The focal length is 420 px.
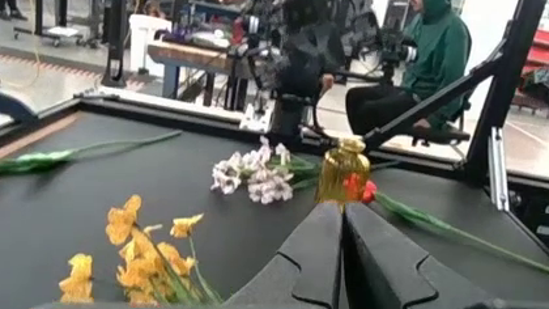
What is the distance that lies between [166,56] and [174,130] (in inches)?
42.21

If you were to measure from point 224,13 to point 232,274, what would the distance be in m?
2.53

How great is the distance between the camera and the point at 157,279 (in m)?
0.32

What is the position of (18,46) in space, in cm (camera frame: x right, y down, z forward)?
(-277.5, -117.7, 478.2)

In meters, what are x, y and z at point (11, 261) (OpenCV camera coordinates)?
(-0.222, 0.090, 0.374)

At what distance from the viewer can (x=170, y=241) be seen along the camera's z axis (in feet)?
1.44

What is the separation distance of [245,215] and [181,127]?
301mm

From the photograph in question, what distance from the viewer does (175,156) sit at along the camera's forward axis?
645 mm

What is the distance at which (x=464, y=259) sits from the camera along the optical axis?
490 mm

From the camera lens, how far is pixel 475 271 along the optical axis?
472 mm

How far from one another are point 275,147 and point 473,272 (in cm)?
39.2

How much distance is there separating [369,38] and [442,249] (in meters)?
0.29

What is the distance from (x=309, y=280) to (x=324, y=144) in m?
0.70

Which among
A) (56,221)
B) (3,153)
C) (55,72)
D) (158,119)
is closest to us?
(56,221)

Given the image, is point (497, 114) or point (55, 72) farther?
point (55, 72)

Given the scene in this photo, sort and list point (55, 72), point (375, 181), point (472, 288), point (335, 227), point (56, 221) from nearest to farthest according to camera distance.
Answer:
point (472, 288) → point (335, 227) → point (56, 221) → point (375, 181) → point (55, 72)

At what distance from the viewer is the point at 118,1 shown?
4.05m

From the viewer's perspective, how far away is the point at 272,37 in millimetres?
580

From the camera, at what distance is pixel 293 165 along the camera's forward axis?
659 millimetres

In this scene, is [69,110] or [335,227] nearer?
[335,227]

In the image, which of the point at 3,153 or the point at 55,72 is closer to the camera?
the point at 3,153

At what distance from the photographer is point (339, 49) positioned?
0.55m

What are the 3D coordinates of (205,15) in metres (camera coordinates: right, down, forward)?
(-0.437, -0.895, 2.746)
